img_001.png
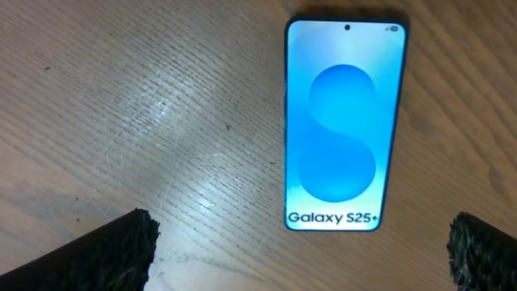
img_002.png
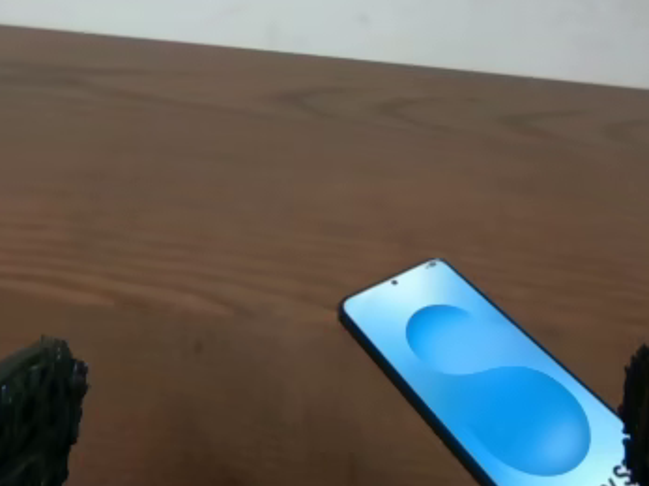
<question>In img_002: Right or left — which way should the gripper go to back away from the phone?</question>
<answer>Left.</answer>
